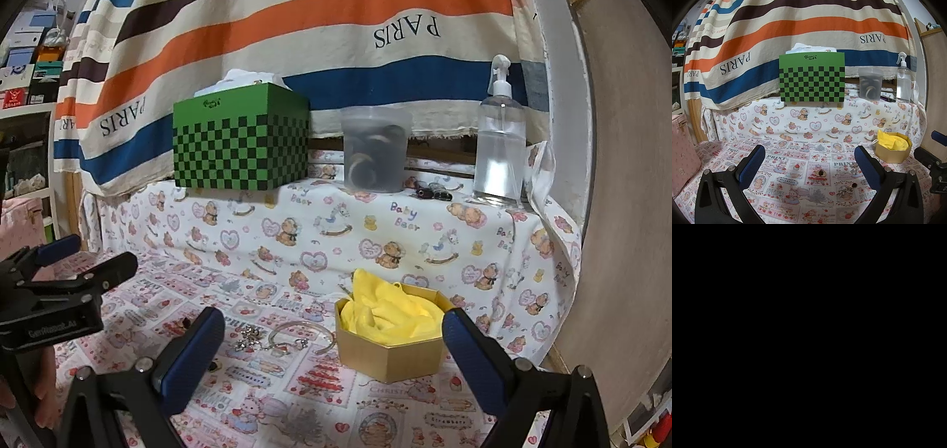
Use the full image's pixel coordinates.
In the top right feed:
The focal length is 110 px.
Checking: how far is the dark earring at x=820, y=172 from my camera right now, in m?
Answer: 0.208 meters
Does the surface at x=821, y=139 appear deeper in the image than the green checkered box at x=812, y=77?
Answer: yep
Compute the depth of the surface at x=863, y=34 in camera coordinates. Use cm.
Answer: 28.7 centimeters
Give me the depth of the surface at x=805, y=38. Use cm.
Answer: 31.5 centimeters
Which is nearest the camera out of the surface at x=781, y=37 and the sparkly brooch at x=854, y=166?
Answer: the sparkly brooch at x=854, y=166
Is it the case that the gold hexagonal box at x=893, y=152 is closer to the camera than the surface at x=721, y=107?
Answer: yep
